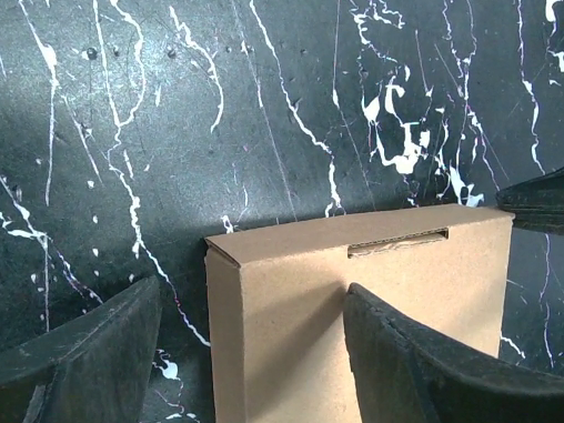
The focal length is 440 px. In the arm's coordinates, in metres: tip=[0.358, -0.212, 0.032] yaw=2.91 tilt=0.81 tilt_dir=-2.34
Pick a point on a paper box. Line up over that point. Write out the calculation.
Paper box: pixel (395, 281)
Going straight down, the gripper lands at: (248, 293)
Error right in the image ≈ 0.051 m
Error up in the image ≈ 0.002 m
Image right, in the arm's axes = (cos(yaw), sin(yaw)) = (cos(2.91), sin(2.91)) = (-0.973, 0.230)
Image up, in the arm's axes = (-sin(yaw), cos(yaw)) = (-0.230, -0.973)
Move = error right × image right + error up × image up = 0.051 × (-0.973, 0.230) + 0.002 × (-0.230, -0.973) = (-0.050, 0.010) m
New position = tip + move = (0.358, -0.212) + (-0.050, 0.010) = (0.308, -0.202) m
Length of the move = √((-0.050)² + 0.010²) = 0.051 m
Lined up already (within 0.02 m)? 0.051 ≥ 0.02, so no
